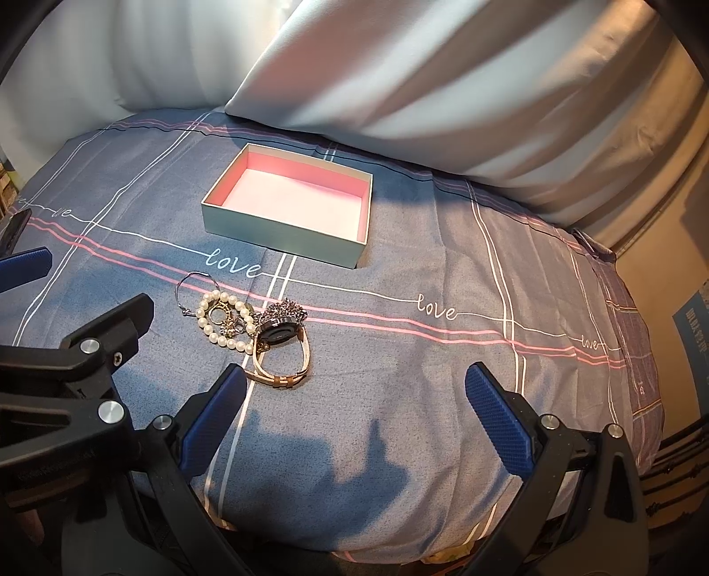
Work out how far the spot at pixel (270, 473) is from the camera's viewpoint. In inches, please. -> 6.9 inches
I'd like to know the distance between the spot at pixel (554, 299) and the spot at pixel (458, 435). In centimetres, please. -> 34.4 centimetres
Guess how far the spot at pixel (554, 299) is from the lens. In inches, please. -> 16.0 inches
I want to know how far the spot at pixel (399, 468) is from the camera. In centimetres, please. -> 20.1 centimetres
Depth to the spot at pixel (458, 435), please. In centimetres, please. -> 23.0 centimetres
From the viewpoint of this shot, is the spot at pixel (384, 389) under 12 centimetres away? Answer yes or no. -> No
